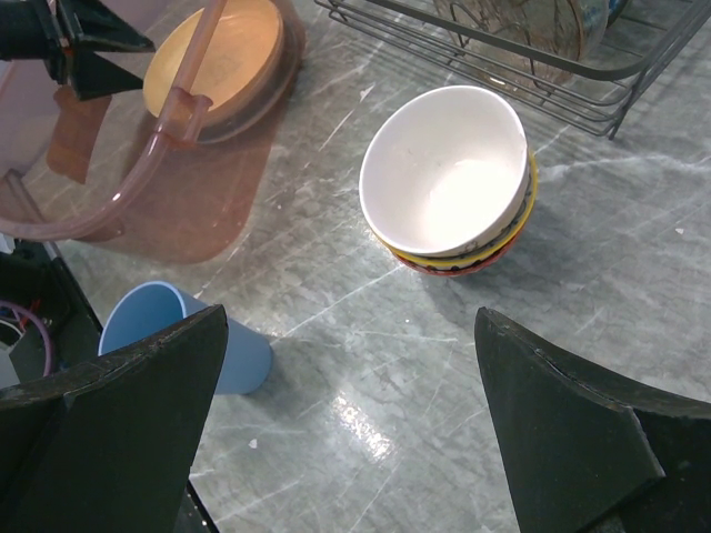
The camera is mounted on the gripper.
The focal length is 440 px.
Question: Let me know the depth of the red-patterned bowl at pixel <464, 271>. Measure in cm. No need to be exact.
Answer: About 32 cm.

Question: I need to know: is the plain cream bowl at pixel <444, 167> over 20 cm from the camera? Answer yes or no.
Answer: Yes

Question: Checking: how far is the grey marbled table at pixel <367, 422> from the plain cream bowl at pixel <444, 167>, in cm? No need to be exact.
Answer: About 22 cm apart.

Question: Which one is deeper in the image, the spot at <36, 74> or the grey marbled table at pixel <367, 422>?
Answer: The more distant is the spot at <36, 74>.

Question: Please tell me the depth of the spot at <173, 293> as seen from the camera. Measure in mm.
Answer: I'd estimate 341 mm.

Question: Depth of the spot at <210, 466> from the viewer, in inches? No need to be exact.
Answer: I'd estimate 16 in.

